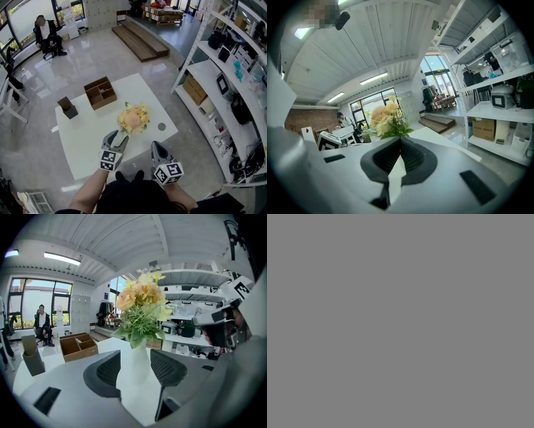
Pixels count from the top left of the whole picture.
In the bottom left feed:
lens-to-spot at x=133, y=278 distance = 5.89 m.
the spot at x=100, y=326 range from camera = 3.05 m.
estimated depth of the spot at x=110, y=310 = 3.69 m.
